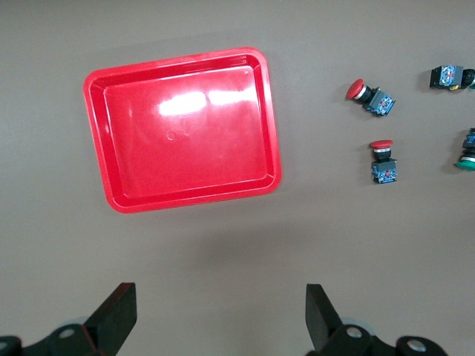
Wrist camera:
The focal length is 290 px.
- Is the red tray seen at (183,125) over 10 cm wide? Answer yes or no.
- yes
- Locate the red tray seen at (183,125) first; is the red-capped button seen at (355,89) on its left or right side in the image?
- right
